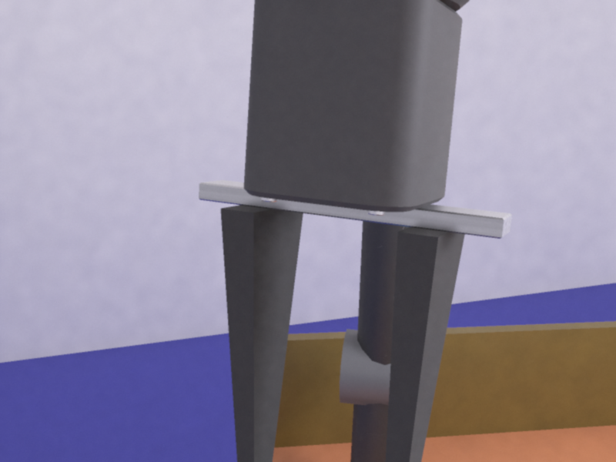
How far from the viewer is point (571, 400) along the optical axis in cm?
103.1

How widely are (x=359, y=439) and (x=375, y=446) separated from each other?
19 millimetres

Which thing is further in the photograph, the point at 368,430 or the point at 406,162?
the point at 368,430

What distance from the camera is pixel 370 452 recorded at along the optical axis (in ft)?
2.612

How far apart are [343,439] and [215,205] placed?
7.283 ft

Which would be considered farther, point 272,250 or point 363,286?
point 363,286

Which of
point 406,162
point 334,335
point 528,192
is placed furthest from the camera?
point 528,192

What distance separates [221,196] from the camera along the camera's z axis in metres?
0.247

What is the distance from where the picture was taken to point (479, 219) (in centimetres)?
21.4

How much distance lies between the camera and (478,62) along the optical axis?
11.308 feet

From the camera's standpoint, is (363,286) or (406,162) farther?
(363,286)

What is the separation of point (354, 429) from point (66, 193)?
2319mm

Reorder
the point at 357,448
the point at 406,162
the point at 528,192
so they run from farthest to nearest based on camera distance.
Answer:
the point at 528,192 > the point at 357,448 > the point at 406,162

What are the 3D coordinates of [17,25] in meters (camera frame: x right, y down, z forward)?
(-1.041, -0.738, 2.659)

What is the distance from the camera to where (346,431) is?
3.220ft

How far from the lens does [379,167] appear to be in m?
0.202

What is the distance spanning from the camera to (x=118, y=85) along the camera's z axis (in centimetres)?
284.9

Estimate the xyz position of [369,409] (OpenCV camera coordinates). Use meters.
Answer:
(0.065, 0.188, 0.784)

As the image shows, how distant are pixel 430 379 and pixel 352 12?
0.114 meters

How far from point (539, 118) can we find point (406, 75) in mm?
3677

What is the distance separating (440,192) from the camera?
23.7cm

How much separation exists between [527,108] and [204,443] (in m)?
2.258

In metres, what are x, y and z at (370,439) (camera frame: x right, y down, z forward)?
(0.067, 0.222, 0.792)
